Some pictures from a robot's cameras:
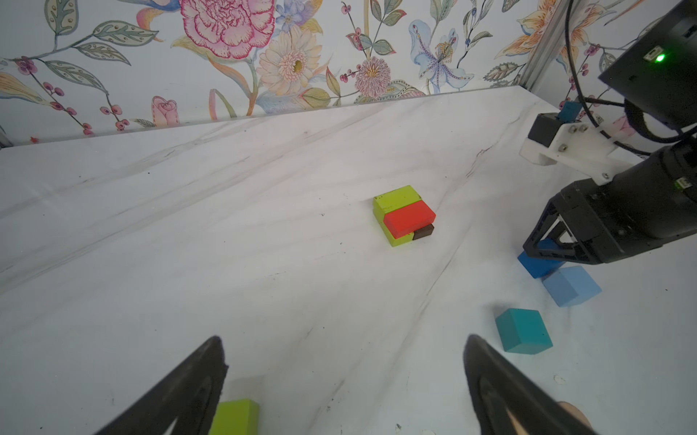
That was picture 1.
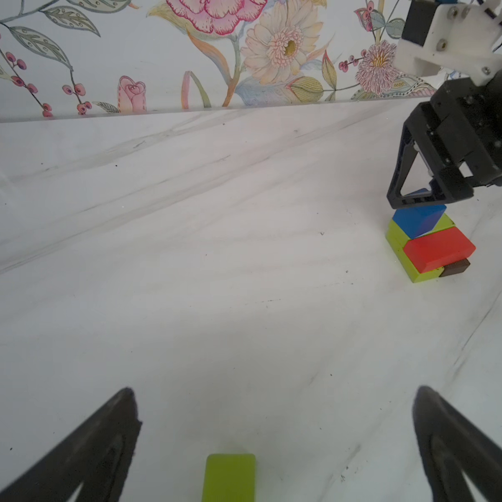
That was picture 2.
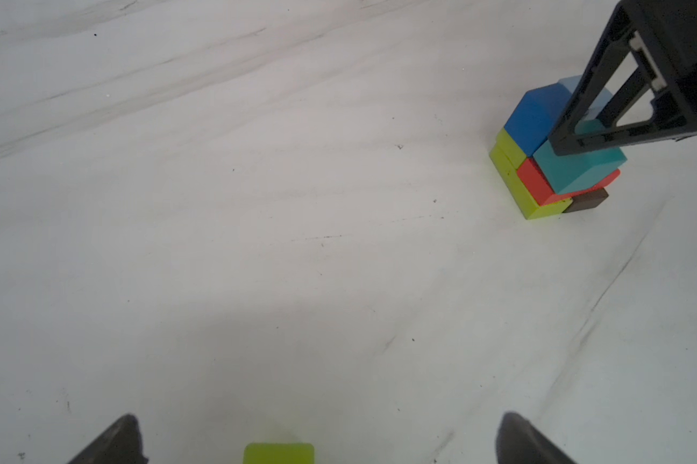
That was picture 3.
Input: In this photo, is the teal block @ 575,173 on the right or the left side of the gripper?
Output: right
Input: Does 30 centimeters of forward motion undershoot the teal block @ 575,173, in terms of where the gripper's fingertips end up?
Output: No.
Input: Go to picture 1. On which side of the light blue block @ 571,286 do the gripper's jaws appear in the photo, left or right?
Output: left
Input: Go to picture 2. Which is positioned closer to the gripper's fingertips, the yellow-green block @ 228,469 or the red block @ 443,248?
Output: yellow-green block
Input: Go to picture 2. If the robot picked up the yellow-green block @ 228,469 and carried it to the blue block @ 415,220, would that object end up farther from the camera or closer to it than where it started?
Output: farther
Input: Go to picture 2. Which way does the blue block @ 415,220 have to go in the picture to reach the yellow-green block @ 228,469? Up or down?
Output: down
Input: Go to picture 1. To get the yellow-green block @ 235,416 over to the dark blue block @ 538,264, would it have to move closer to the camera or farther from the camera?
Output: farther
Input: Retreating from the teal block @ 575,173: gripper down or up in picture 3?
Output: down
